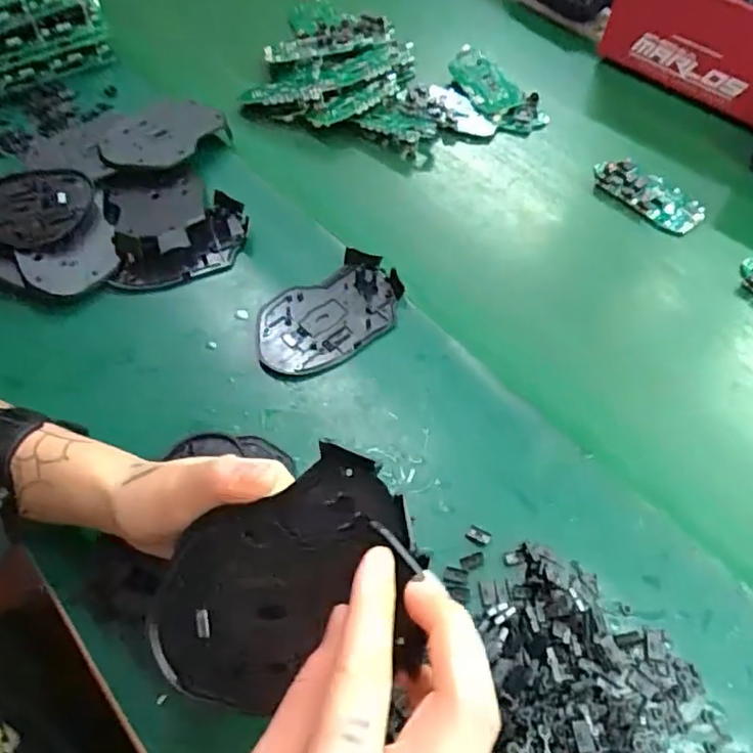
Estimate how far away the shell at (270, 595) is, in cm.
26.0
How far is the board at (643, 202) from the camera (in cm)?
54.2
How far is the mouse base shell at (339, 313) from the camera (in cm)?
46.2
